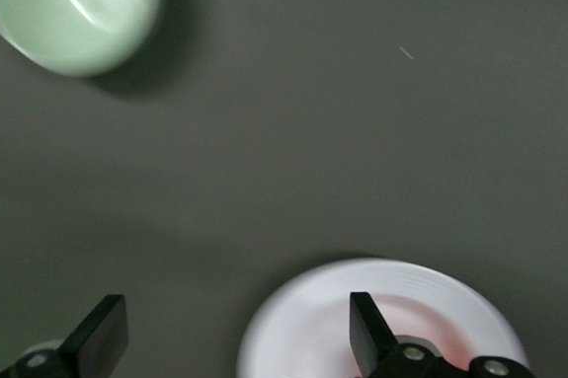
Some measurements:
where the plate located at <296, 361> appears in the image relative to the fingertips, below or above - below
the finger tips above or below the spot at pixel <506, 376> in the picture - above
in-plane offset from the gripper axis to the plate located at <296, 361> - 2 inches right, 4 inches down
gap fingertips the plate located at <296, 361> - 8 inches
